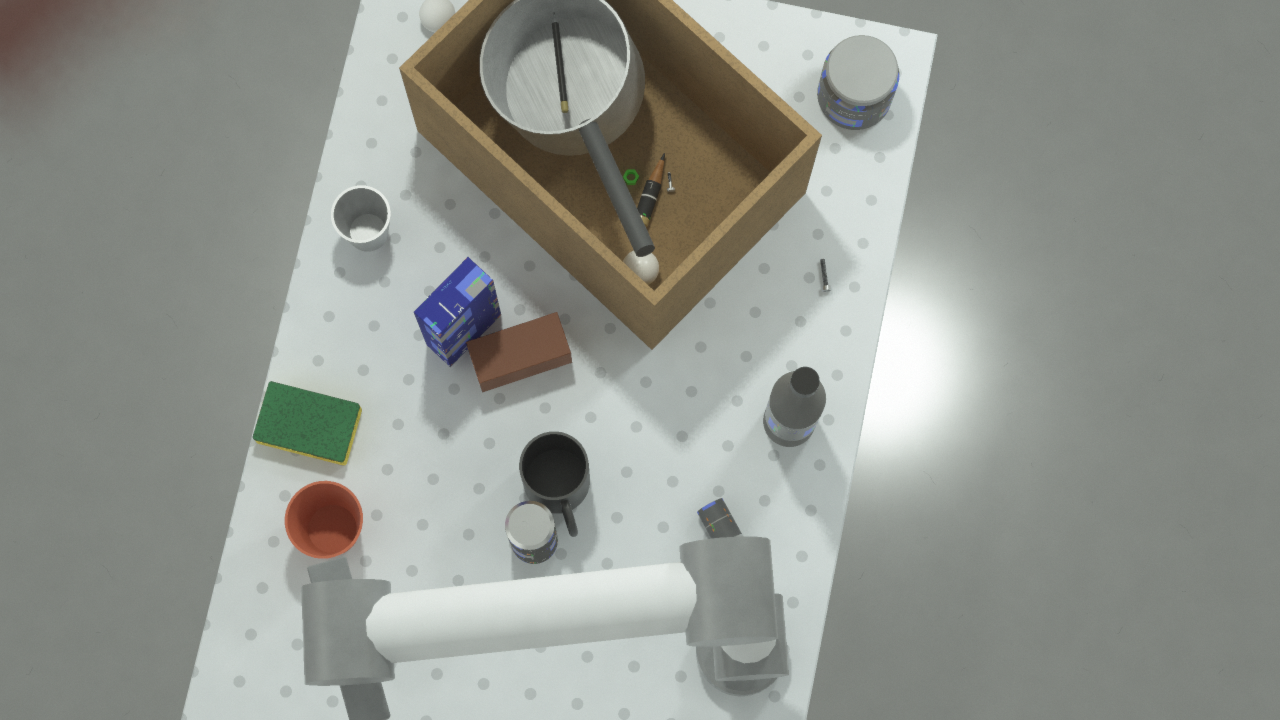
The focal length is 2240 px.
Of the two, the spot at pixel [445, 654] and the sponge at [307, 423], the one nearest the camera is the spot at pixel [445, 654].
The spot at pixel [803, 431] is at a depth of 2.46 m.
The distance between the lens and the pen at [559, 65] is 2.51 m.
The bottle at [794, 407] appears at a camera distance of 2.38 m.
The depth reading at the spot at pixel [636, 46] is 2.63 m.
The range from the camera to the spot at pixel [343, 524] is 2.52 m.
